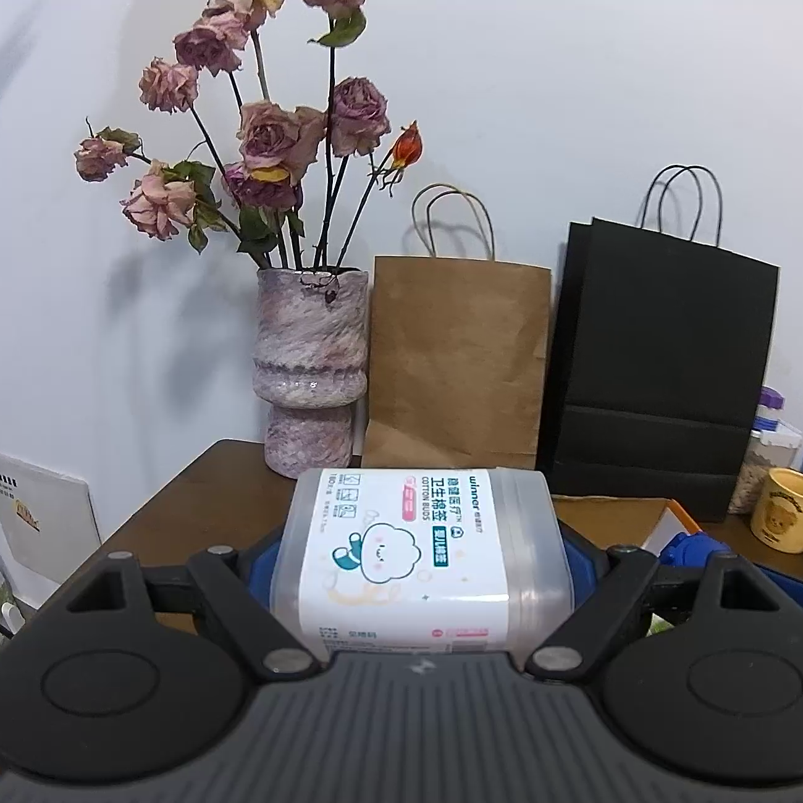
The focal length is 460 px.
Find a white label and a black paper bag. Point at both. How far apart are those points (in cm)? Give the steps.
White label: at (404, 570), depth ≈ 9.4 cm
Black paper bag: at (665, 324), depth ≈ 44.0 cm
Gap across the image ≈ 29.1 cm
Depth gap = 44.0 - 9.4 = 34.6 cm
Distance = sqrt(gap across the image^2 + depth gap^2) = sqrt(29.1^2 + 34.6^2) = 45.2 cm
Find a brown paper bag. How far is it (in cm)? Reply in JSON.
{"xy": [459, 330], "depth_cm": 51.0}
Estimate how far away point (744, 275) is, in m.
0.411
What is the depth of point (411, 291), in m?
0.515
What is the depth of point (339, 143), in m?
0.348
